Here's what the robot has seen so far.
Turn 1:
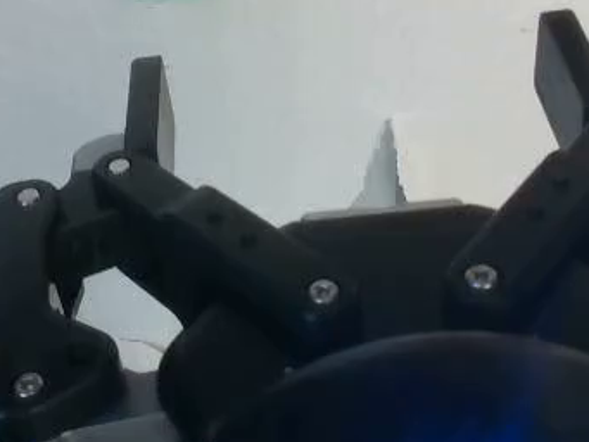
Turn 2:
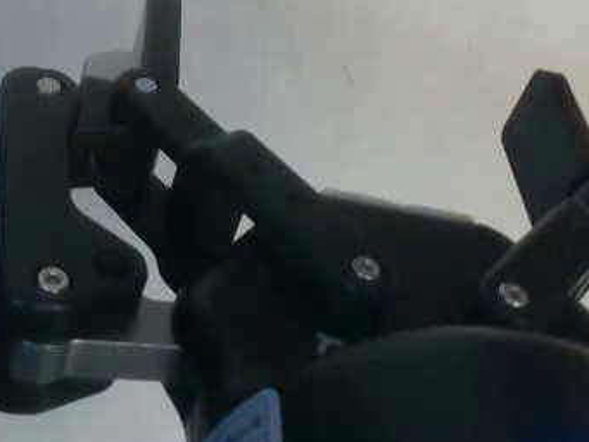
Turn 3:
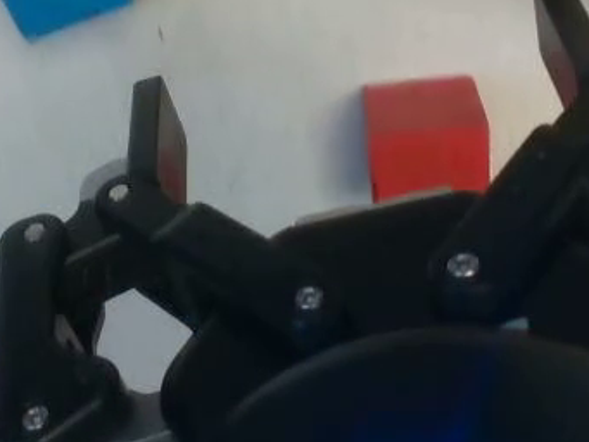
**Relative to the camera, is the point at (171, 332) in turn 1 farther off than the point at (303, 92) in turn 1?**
yes

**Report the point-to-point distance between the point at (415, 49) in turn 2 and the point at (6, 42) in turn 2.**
Around 6.0 in, point to point.

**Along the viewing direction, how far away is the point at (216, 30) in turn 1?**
It's about 25.3 in away.

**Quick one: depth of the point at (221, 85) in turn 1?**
Roughly 26.6 in from the viewpoint.

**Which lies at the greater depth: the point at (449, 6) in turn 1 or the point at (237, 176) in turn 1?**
The point at (237, 176) in turn 1 is farther.

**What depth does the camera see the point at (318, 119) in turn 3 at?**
Estimated at 19.2 in.

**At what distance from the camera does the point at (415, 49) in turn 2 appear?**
About 15.6 in.

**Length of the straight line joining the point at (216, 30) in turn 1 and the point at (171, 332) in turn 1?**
Around 12.1 in.

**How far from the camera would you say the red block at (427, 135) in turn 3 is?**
Roughly 17.1 in from the viewpoint.

